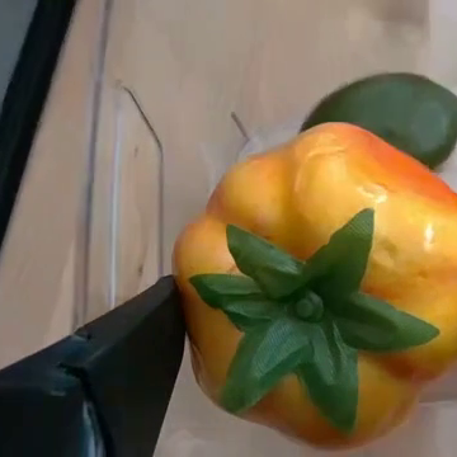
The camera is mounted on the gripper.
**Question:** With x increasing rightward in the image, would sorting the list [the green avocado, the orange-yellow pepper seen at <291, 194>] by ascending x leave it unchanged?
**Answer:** no

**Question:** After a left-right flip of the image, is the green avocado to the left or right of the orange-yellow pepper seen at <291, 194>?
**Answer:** left

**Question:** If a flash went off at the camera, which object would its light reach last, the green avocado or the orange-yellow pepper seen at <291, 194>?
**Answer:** the green avocado

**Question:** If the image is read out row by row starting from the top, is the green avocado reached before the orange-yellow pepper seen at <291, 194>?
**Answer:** yes

